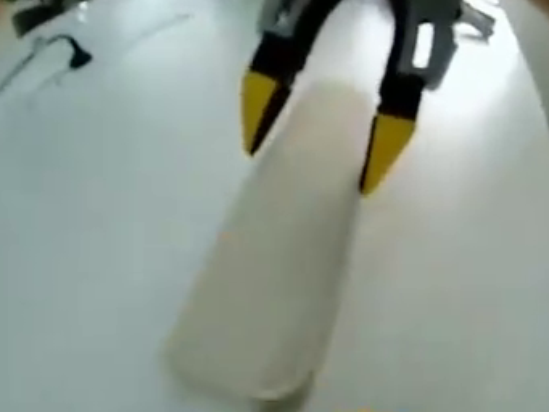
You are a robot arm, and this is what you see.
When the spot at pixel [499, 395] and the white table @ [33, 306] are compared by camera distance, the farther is the white table @ [33, 306].
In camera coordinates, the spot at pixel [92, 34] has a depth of 0.497 metres.
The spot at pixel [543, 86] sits 1.433 metres from the camera.
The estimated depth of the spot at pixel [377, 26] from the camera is 0.475 metres.
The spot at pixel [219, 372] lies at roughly 0.138 metres from the camera.
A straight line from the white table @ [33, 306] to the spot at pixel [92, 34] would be 0.543 metres long.
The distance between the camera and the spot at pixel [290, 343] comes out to 0.148 metres.
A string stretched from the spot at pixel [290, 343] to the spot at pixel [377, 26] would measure 0.511 metres.
